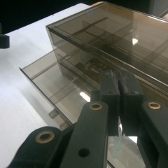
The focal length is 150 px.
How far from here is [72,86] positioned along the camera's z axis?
0.294 m

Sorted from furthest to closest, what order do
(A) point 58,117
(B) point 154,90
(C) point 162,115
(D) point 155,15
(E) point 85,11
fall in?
1. (D) point 155,15
2. (E) point 85,11
3. (A) point 58,117
4. (B) point 154,90
5. (C) point 162,115

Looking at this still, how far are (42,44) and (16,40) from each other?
0.266ft

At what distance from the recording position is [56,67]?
0.299 m

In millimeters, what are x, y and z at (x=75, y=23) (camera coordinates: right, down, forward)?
(-14, -105, 267)

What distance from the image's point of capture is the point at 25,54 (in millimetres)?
388

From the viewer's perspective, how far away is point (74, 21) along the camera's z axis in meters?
0.265

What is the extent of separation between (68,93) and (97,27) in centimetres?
13.9

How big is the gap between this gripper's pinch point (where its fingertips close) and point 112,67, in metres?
0.069

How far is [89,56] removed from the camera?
198mm

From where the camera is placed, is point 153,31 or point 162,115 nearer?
point 162,115

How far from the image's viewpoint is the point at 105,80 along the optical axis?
9.3 centimetres

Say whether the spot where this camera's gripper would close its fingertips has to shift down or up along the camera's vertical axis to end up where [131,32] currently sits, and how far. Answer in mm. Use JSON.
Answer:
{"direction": "up", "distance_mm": 96}

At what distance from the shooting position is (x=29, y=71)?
260 mm

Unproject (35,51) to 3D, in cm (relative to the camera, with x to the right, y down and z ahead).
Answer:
(-11.8, -8.0, 39.4)

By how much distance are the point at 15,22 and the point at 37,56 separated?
504mm

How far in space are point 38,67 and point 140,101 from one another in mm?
222

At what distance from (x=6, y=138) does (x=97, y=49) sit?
189 millimetres

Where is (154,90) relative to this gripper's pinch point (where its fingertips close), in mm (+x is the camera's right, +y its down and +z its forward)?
(43, 0, 27)

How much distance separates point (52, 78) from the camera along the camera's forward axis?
0.305m

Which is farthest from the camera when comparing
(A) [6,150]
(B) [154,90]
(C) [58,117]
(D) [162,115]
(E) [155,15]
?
(E) [155,15]

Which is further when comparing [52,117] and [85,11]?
[85,11]

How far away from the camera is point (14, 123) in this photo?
0.259 metres

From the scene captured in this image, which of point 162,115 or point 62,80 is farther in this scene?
point 62,80

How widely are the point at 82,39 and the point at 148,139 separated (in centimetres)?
24.6

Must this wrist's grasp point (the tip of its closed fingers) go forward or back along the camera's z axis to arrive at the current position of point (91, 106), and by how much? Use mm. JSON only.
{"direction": "back", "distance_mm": 36}

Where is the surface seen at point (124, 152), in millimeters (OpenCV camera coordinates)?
(54, 93, 199)
